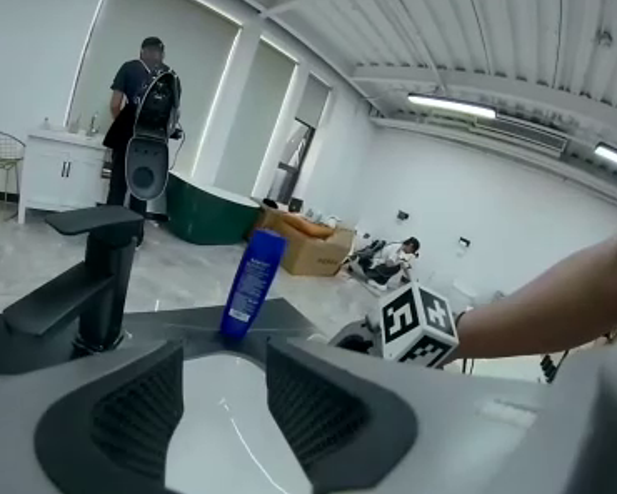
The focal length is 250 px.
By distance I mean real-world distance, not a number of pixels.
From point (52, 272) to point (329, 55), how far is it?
414.5cm

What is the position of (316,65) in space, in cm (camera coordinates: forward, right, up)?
(343.3, 26.7, 277.6)

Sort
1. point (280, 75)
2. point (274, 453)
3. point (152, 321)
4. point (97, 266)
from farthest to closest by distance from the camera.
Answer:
point (280, 75) > point (152, 321) > point (274, 453) > point (97, 266)

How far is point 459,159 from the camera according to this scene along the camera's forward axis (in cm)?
441.2

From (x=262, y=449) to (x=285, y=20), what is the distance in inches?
144.72

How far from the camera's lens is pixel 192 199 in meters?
2.25

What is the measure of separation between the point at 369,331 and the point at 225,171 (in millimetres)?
3297

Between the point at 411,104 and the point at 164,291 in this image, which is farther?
the point at 411,104

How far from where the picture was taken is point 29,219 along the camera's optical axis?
1.29 m

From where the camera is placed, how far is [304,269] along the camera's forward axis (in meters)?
3.10

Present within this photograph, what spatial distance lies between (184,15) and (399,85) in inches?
136.17

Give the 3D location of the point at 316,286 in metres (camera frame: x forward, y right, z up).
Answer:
(2.995, 0.093, -0.454)

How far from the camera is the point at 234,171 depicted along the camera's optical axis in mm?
3312

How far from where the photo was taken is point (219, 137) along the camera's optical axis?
110.40 inches

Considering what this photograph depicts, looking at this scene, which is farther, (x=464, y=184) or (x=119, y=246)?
(x=464, y=184)

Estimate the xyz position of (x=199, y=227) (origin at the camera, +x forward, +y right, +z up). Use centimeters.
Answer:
(244.9, -112.8, 19.1)

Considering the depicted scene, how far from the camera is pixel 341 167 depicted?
16.076 feet

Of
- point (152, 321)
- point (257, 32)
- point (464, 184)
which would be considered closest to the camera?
point (152, 321)

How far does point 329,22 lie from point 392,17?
2.785ft

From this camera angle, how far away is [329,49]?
121.68 inches

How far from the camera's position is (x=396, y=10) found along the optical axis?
2.05m

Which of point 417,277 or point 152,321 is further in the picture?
point 417,277

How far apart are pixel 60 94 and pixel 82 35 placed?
620 millimetres
